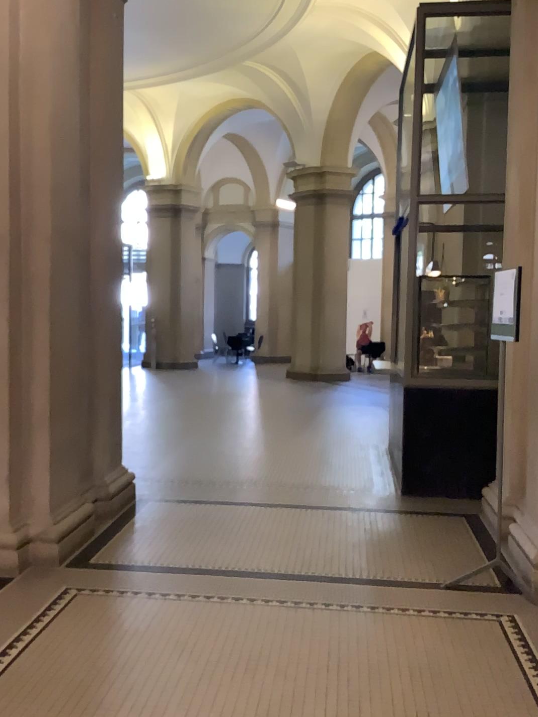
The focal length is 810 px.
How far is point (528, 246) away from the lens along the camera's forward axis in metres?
4.80

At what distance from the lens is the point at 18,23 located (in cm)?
470

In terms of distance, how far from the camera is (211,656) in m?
3.63

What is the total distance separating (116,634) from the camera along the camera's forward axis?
3.85 meters

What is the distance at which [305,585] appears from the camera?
457cm

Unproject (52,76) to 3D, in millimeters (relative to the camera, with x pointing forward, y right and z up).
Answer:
(4845, -1310, 1709)

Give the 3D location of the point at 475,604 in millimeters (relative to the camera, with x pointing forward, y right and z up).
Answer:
(4379, 1098, -1311)

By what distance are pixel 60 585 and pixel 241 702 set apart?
1.64 metres

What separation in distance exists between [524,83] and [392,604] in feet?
10.2

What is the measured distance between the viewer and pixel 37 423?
489 cm

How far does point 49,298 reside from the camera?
4.90 metres

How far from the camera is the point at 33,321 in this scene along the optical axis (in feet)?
15.9

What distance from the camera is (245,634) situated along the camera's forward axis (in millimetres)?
3896

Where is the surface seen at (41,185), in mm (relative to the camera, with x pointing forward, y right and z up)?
(4816, -1369, 1039)
